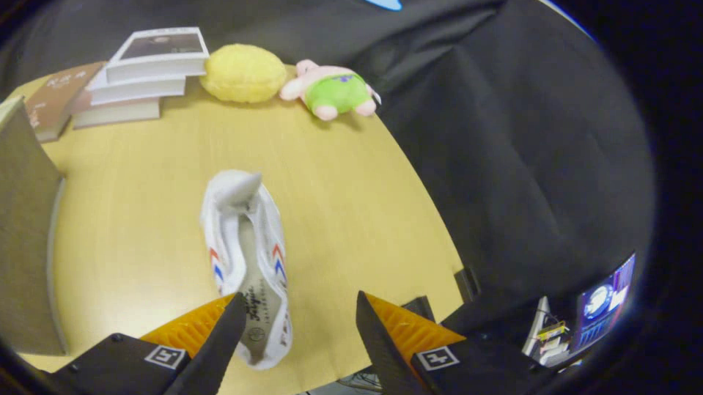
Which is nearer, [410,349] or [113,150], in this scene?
[410,349]

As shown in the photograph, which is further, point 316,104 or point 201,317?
point 316,104

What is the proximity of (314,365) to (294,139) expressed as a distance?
1.353 ft

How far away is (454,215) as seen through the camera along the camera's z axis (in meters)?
0.898

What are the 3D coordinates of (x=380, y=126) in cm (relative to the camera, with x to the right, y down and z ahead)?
(8.2, -21.3, 60.7)

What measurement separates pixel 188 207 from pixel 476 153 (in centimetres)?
90.2

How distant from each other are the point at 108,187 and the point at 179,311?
21.2cm

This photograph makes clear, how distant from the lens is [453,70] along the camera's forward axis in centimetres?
80.5

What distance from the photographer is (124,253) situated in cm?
17.5

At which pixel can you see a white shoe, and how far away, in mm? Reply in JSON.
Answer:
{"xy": [247, 256], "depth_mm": 195}

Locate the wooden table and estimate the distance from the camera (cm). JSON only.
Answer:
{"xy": [348, 212], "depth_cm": 38.5}

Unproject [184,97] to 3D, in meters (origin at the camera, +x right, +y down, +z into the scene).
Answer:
(-0.300, -0.223, 0.333)

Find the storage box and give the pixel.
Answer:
(9, 227)

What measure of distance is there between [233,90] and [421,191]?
448mm

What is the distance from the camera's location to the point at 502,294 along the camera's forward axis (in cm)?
69.8

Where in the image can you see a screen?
(602, 301)

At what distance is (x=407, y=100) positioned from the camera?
0.975 m

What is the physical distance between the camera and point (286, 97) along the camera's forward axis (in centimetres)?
44.8

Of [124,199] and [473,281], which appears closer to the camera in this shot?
[124,199]

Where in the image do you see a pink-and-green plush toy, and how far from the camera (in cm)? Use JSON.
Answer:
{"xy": [334, 90], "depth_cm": 43.8}

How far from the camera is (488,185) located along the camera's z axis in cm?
78.0

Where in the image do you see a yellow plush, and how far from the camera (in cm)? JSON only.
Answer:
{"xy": [243, 71], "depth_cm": 33.5}

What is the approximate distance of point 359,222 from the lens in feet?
1.265
